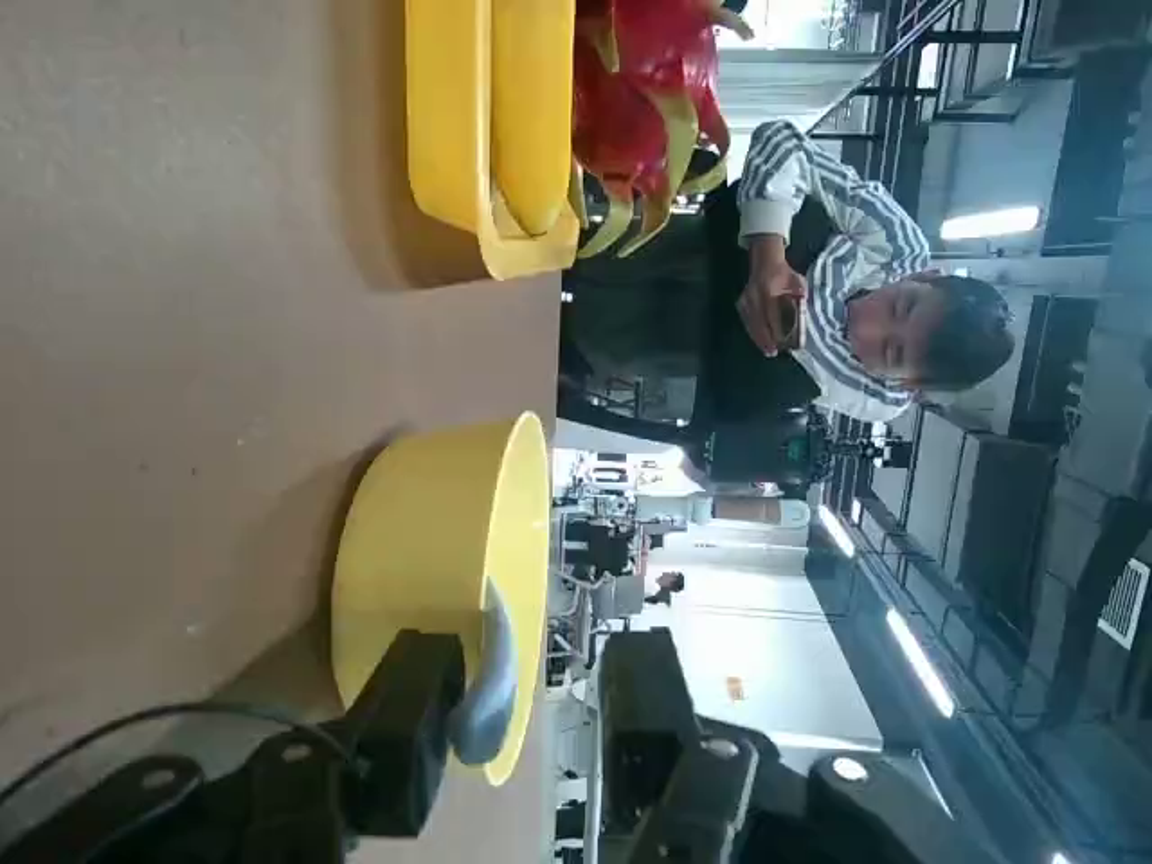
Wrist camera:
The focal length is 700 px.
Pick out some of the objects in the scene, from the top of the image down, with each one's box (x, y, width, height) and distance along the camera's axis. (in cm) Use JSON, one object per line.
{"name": "yellow bowl", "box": [405, 0, 175, 279], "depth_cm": 20.6}
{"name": "yellow banana", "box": [491, 0, 83, 236], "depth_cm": 27.1}
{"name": "red dragon fruit", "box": [572, 0, 179, 257], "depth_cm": 31.7}
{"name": "yellow bowl", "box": [331, 412, 220, 373], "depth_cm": 18.5}

